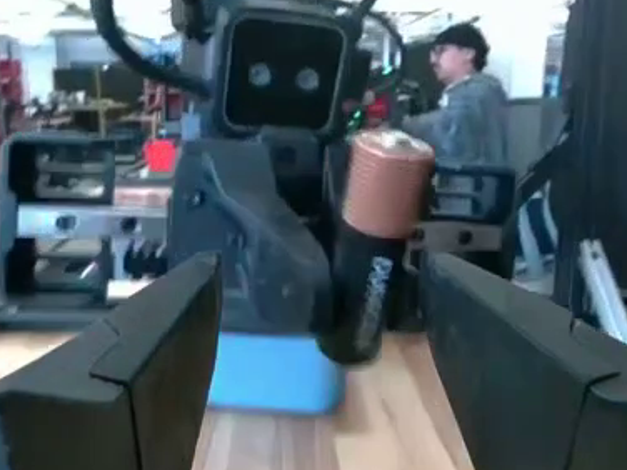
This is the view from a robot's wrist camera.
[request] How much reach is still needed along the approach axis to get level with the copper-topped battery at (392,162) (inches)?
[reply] 0.6 inches
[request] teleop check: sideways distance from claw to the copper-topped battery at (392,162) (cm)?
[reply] 1.4 centimetres to the right
